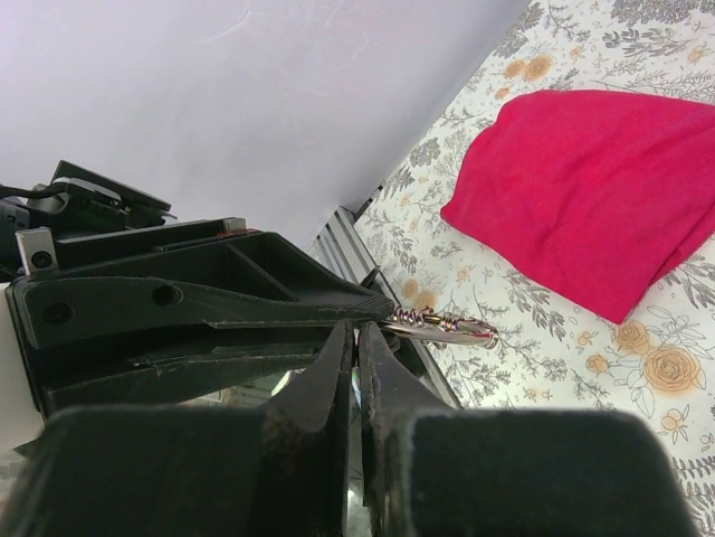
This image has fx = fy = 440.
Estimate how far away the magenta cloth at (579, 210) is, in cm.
45.2
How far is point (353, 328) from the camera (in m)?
0.149
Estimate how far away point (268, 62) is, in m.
0.650
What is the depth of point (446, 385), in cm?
52.0
